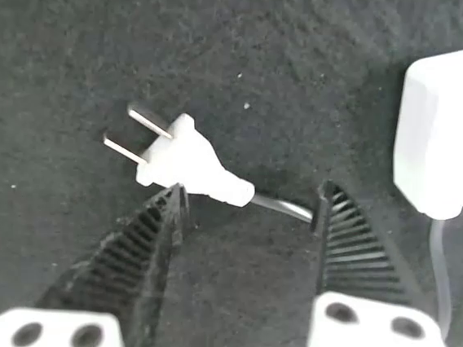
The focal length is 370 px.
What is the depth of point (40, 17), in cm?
9.4
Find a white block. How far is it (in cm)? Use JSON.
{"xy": [437, 131], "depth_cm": 11.0}
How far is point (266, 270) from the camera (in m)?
0.15
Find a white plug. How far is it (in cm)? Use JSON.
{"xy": [180, 161], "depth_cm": 11.4}
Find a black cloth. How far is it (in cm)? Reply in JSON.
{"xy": [54, 37], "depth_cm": 9.7}
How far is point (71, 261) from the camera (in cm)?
13.6
